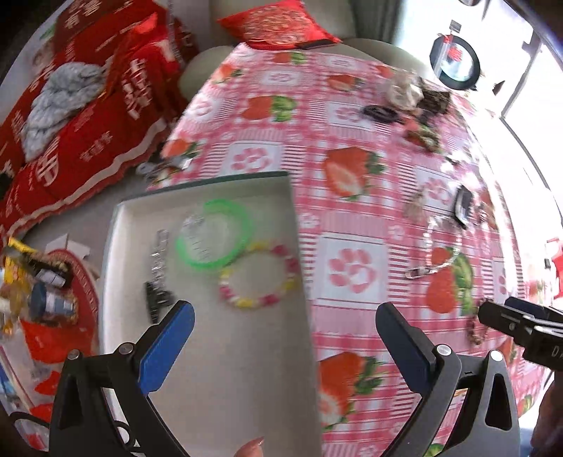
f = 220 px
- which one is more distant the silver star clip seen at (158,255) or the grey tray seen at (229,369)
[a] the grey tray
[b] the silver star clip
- b
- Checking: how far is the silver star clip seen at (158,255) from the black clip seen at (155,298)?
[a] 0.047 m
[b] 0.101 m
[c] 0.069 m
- a
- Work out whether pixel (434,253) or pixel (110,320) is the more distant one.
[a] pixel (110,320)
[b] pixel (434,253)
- b
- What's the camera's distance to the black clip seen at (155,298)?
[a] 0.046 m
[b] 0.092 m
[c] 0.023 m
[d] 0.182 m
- d
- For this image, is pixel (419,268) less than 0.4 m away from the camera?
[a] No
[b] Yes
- b
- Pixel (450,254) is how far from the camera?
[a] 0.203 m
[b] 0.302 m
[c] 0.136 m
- a
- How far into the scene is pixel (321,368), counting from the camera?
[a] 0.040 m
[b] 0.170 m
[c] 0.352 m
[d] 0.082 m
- b
